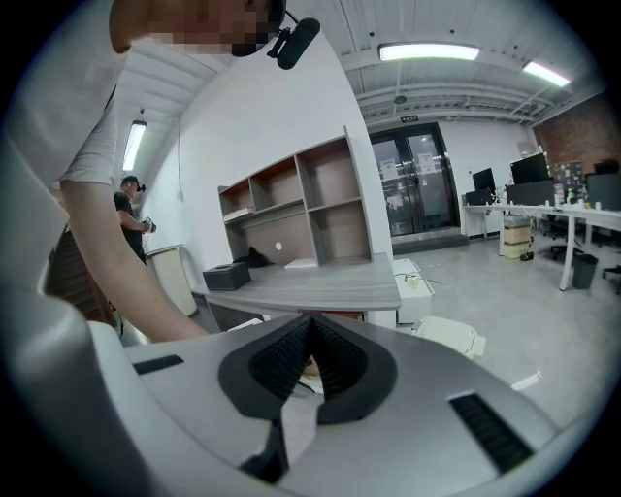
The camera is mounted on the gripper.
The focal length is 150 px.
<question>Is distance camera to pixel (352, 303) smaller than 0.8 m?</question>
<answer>yep</answer>
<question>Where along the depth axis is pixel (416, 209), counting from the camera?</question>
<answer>The camera is 2.85 m from pixel (416, 209).</answer>
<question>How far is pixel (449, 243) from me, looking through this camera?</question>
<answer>About 2.47 m.</answer>
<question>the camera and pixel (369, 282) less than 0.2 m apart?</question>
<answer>nope</answer>
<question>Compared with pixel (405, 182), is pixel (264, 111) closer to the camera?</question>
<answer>yep</answer>
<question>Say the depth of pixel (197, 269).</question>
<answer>I'd say 1.46 m.</answer>
